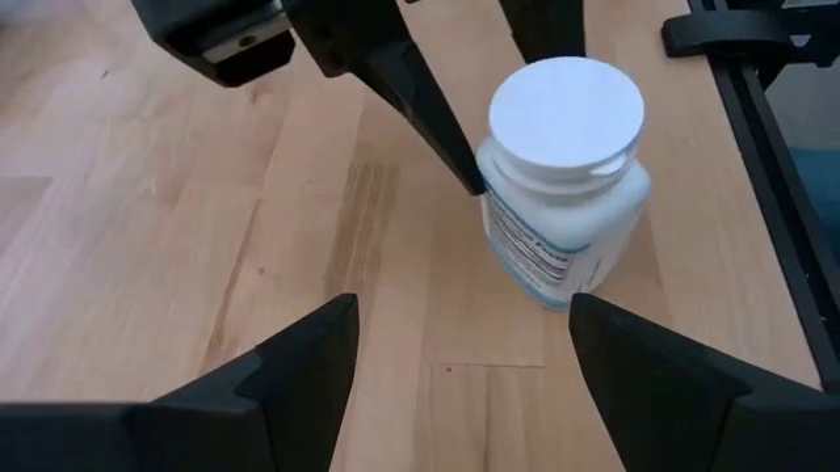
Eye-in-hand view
narrower than 1 centimetre, the white cap? -> nope
Estimate the distance from the camera to the white cap. Roughly is fine. Answer in a sentence. -> In camera coordinates, the white cap has a depth of 11 centimetres.
Estimate how far from the lens the bottle is. Roughly is fine. Tell me briefly. -> The camera is separated from the bottle by 10 centimetres.
